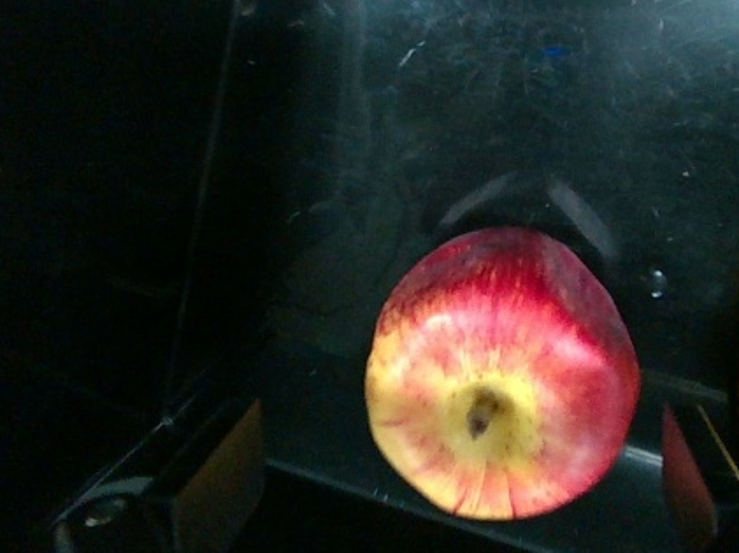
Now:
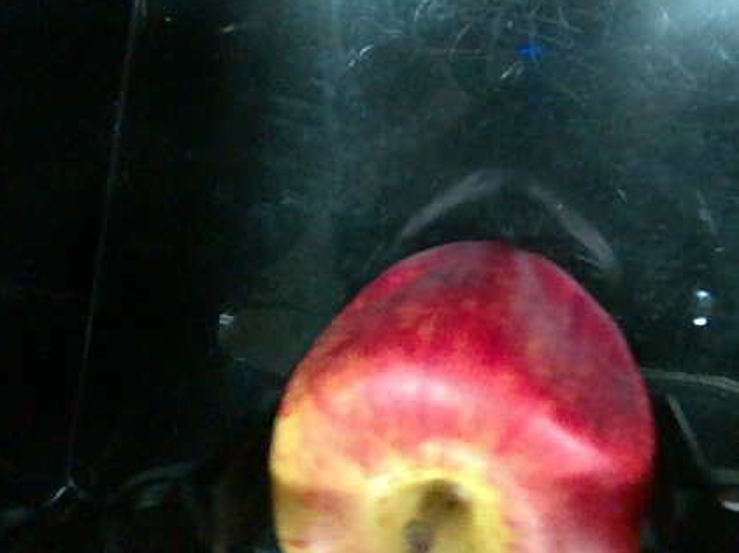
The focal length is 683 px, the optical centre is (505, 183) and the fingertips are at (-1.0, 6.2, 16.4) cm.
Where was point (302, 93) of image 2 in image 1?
[350, 118]
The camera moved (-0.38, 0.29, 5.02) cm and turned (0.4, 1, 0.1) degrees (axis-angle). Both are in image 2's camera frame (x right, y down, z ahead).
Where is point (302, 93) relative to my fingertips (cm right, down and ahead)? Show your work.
Same point in image 1: (350, 118)
Lens distortion: small
With the camera's turn undone = (350, 118) rotated by (-0.4, -1, -0.1) degrees = (337, 123)
Shift in x = 337 - 302 = 35 px
Pixels from centre = 337 - 505 = -168 px
Depth = (focal length · move right - pixels from centre · move ahead) / shift = (683 · (-0.38) - (-168) · 5.02) / 35 = (-259.54 - (-843.36)) / 35 = 583.82 / 35 = 16.7 cm
Right of the camera = (x - centre x) · depth / focal length = (302 - 505) · 16.7 / 683 = -5.0 cm
Down from the camera = (y - centre y) · depth / focal length = (93 - 183) · 16.7 / 683 = -2.2 cm
Offset = (right, down, depth) - fingertips = (-5.0, -2.2, 16.7) - (-1.0, 6.2, 16.4) = (-4.0, -8.4, 0.3) cm
Would closing now pinch that exact spot? no
